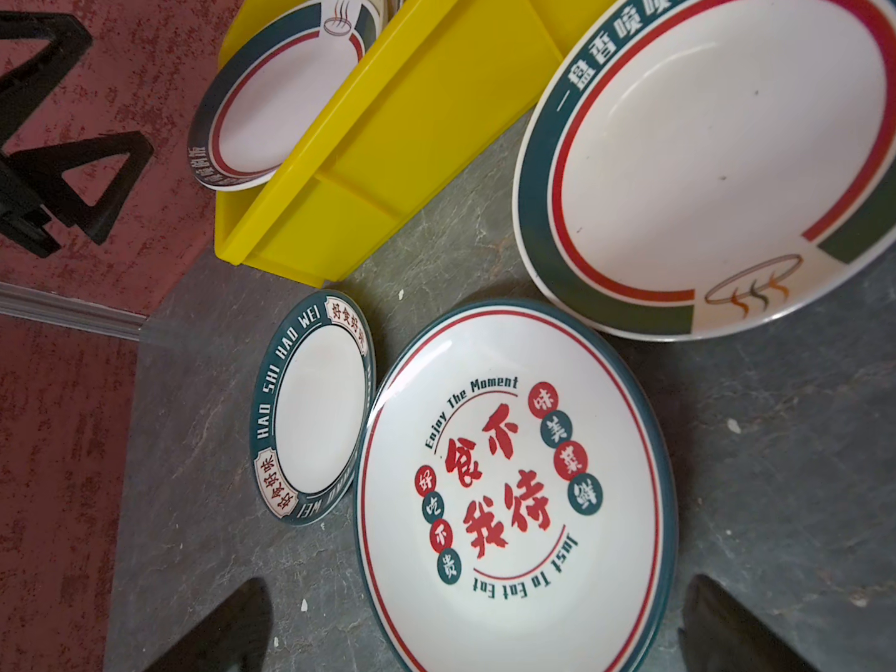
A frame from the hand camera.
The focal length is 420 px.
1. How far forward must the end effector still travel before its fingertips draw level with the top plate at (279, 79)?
approximately 34.9 cm
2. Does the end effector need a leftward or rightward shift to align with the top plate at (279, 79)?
left
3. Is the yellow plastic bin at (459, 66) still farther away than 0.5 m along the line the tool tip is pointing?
no
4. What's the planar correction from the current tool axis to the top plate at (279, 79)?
16.2 cm left, 13.2 cm up
